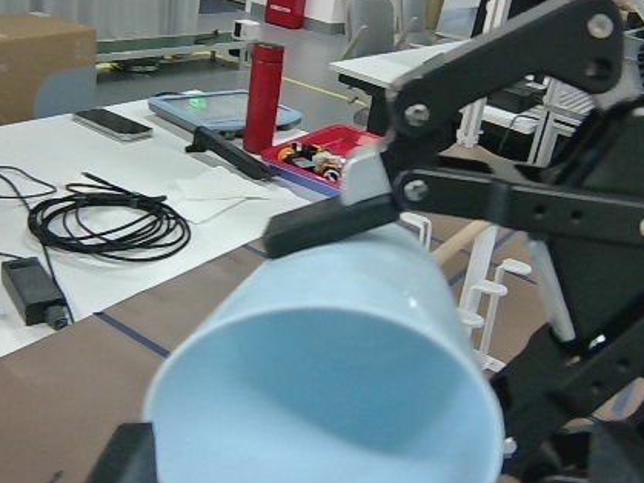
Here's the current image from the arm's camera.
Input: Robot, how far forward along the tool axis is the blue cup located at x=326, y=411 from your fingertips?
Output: About 5.7 cm, forward only.
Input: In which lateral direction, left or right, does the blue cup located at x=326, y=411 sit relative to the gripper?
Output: That's left.
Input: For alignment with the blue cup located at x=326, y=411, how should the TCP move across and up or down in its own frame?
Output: Shift 1.2 cm to the left and 2.0 cm down.
